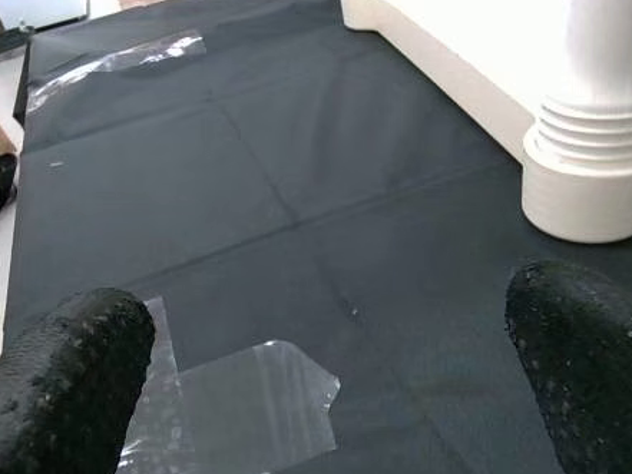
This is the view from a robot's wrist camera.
The estimated depth of point [166, 458] from the camera is 19.2 cm.
In this image, the depth of point [39, 305] is roughly 26.9 cm.
Of point [218, 361] and point [238, 211], the shallower in depth is point [218, 361].
Point [244, 219] has a depth from the camera of 29.4 cm.
Depth-wise, of point [17, 261] and point [209, 457], the nearer is point [209, 457].
